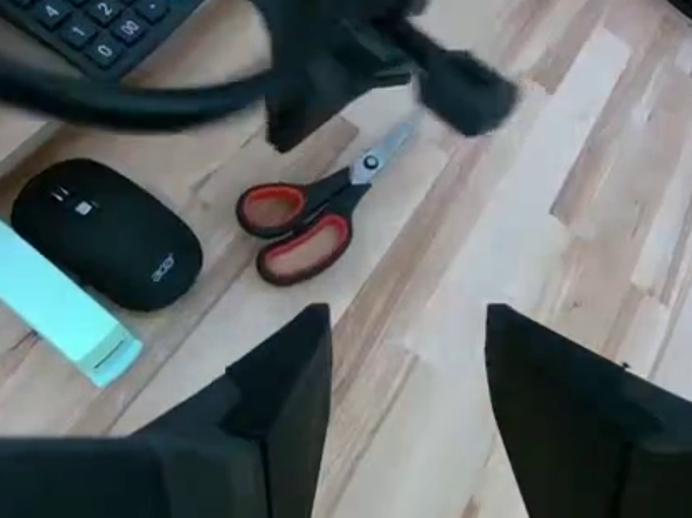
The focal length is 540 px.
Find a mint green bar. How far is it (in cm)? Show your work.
Position in the image: (39, 292)
Endpoints: (18, 315), (58, 269)
Size in pixels = √((58 - 18)² + (315 - 269)²) = 61 px
Physical size ≈ 3.1 cm
Distance = focal length × physical size / size in pixels = 540 × 3.1 / 61 = 27.4 cm
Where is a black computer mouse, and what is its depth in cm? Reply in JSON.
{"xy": [110, 232], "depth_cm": 32.6}
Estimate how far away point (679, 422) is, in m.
0.06
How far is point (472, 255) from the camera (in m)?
0.43
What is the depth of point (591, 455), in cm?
6.6
